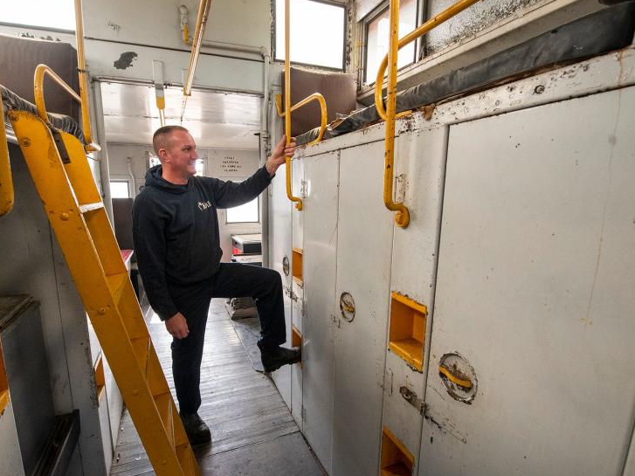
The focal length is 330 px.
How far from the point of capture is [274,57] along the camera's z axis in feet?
11.5

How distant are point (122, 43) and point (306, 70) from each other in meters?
1.74

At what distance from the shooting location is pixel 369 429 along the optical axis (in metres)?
1.80

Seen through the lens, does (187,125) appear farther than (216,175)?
No

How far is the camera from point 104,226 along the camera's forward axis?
5.79 feet

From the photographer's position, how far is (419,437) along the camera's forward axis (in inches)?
56.8

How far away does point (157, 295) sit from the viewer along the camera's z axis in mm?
2191

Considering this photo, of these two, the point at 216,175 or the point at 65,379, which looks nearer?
the point at 65,379

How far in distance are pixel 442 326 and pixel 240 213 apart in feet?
23.7

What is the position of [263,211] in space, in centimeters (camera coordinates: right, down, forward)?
(-63, -29, 377)

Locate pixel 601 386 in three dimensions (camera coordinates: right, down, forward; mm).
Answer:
(697, 369, 847)

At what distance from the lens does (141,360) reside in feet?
5.34

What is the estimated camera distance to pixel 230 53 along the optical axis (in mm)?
3294

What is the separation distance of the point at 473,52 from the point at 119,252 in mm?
2877

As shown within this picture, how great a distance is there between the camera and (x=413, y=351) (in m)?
1.51

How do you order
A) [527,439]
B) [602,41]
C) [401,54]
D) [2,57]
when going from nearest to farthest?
[602,41], [527,439], [2,57], [401,54]

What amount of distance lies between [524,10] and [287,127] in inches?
65.6

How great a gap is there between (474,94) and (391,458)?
172 centimetres

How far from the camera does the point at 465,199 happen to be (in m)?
1.19

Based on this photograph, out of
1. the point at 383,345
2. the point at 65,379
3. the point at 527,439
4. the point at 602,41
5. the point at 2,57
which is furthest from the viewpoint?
the point at 2,57

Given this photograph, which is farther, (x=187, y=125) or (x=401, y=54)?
(x=187, y=125)

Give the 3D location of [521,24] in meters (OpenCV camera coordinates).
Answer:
(1.29, -1.36, 2.24)

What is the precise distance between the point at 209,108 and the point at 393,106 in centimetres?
350
